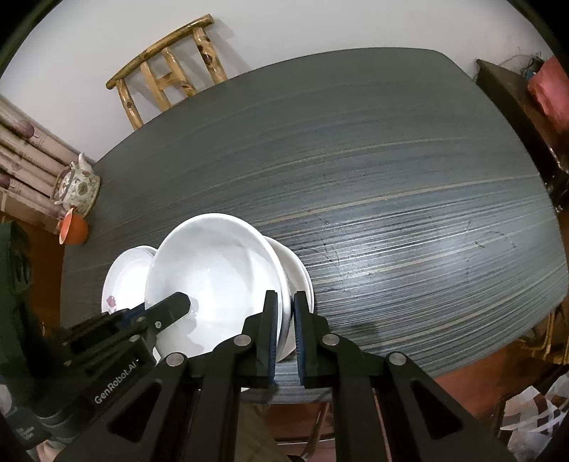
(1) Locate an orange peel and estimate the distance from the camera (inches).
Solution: This photo doesn't show any orange peel.
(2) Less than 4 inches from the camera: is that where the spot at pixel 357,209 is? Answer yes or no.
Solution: no
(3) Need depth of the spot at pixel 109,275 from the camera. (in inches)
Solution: 10.6 inches
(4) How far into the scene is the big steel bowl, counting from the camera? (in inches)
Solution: I can't tell, because I don't see any big steel bowl.
